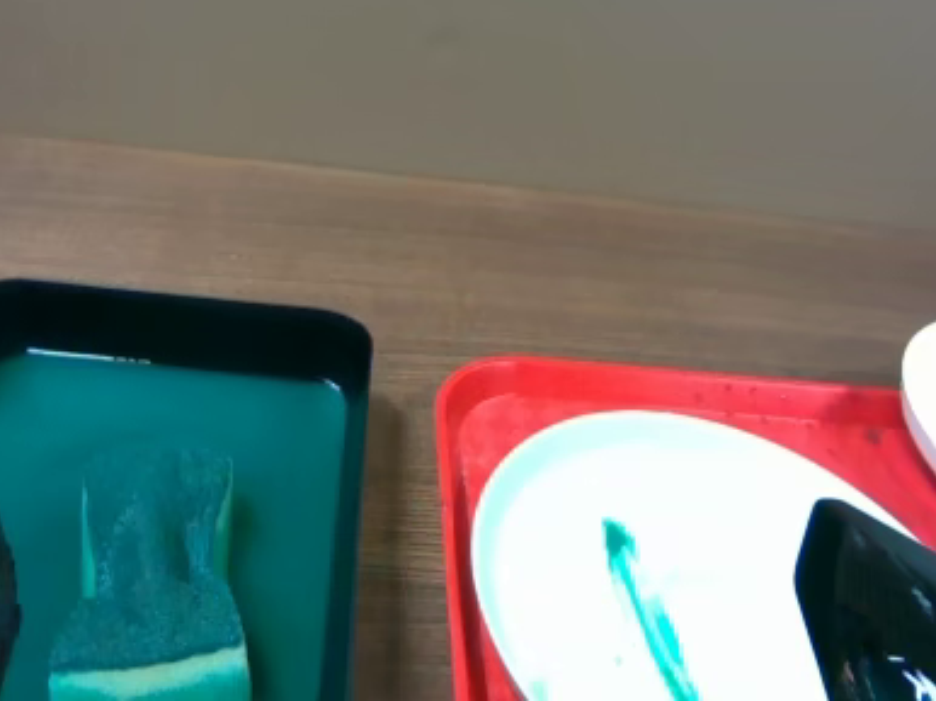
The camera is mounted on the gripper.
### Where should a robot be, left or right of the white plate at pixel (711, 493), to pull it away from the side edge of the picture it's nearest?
left

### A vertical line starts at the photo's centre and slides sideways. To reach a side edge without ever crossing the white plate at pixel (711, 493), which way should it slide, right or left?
left

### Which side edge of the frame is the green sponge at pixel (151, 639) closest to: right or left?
left

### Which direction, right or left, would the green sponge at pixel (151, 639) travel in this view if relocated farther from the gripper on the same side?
left

